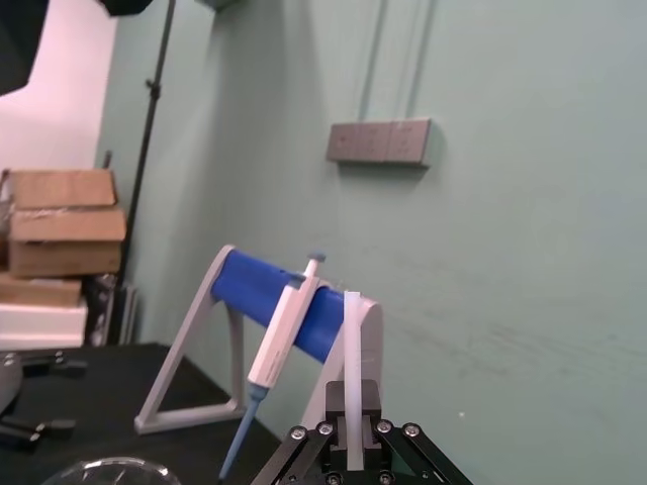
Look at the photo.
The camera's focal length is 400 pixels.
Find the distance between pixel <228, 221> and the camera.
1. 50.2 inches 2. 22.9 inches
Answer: 1
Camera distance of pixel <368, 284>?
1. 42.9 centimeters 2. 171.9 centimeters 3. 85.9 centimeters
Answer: 3
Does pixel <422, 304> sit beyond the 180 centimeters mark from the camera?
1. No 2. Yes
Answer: 1
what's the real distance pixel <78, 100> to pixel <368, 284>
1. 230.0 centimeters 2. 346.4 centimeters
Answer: 1
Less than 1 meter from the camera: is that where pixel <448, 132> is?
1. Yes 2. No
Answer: 1
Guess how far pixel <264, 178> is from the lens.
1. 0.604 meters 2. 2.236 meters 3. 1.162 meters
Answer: 3
